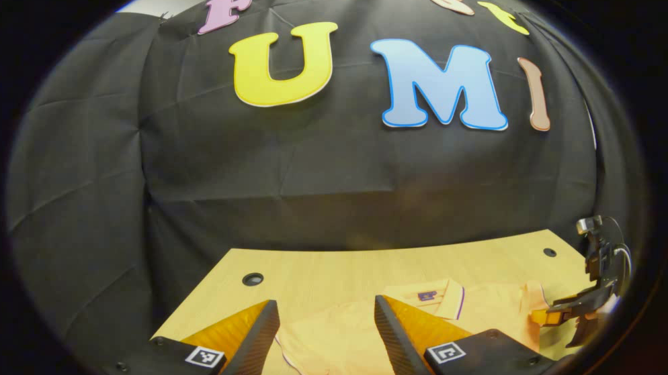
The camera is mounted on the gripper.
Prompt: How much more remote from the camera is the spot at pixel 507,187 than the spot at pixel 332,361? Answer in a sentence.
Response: The spot at pixel 507,187 is more remote from the camera than the spot at pixel 332,361 by 256 mm.

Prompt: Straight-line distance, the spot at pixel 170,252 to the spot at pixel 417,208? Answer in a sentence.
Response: The vector from the spot at pixel 170,252 to the spot at pixel 417,208 has a length of 939 mm.

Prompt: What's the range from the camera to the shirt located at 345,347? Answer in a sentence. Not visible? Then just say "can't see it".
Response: From the lens, the shirt located at 345,347 is about 259 mm away.

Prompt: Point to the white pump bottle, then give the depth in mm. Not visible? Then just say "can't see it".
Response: can't see it

